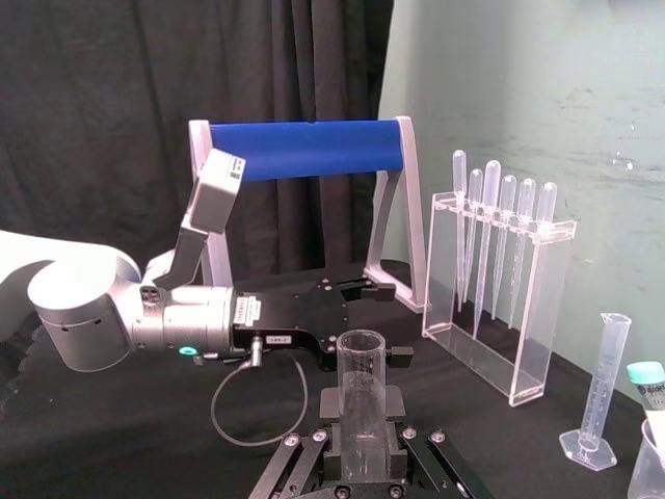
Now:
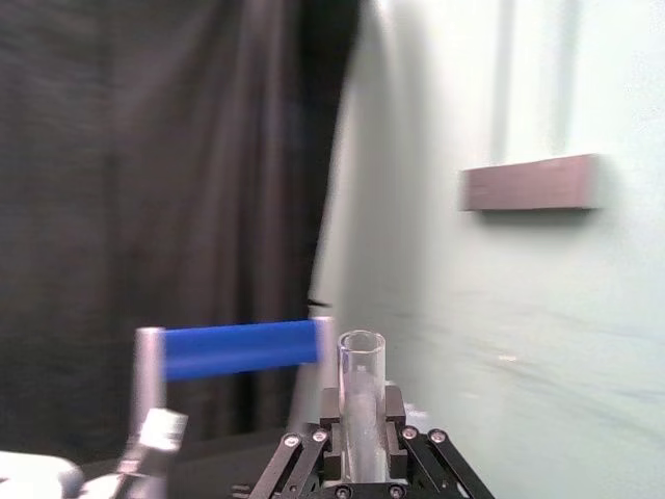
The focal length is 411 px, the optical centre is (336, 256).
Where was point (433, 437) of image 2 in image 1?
on the gripper
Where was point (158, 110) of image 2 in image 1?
out of view
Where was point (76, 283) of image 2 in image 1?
[54, 144]
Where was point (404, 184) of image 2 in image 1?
[418, 16]
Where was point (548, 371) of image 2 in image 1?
[581, 205]
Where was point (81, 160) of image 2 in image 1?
out of view
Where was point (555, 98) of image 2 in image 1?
out of view
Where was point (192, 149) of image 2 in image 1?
out of view
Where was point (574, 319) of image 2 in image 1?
[621, 139]
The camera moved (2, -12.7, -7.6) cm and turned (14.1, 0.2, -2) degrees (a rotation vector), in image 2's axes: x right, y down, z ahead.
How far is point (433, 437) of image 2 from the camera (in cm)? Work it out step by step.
Match in image 1: it moves with the camera, so can't triangulate
Depth: about 14.6 cm
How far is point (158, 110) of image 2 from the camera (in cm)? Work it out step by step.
Match in image 1: out of view, so can't triangulate
Depth: about 115.4 cm
